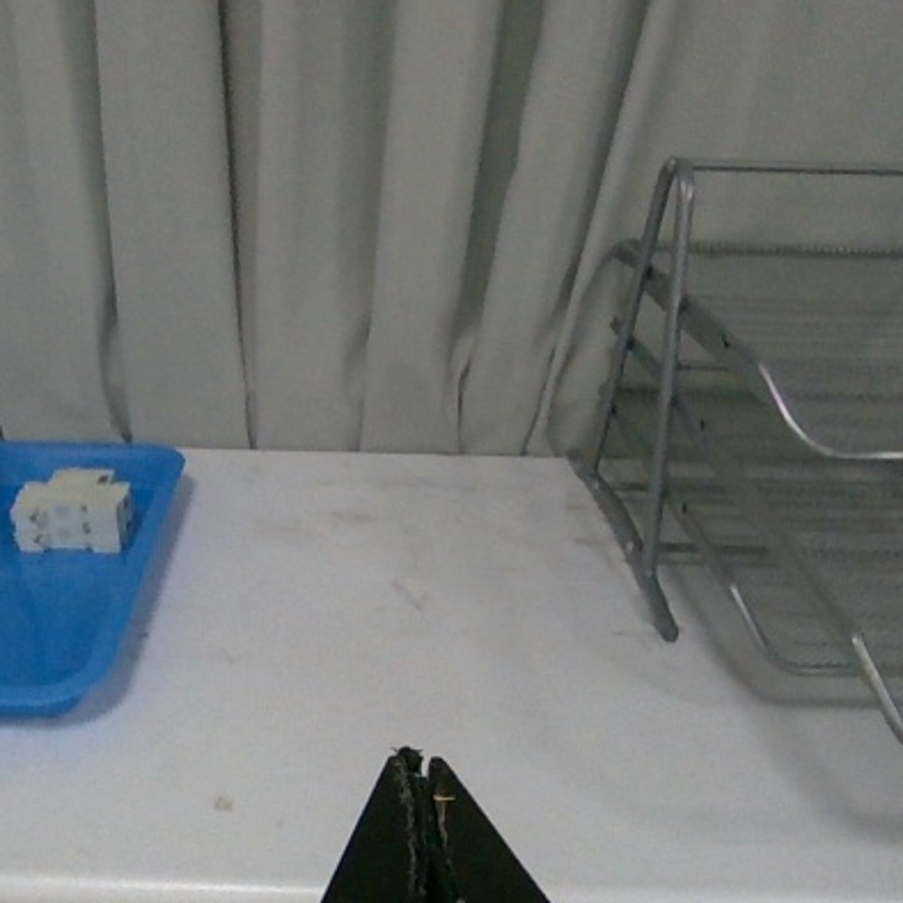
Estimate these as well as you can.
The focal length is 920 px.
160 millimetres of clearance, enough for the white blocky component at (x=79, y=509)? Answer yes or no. Yes
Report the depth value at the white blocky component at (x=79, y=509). Looks like 63.4 centimetres.
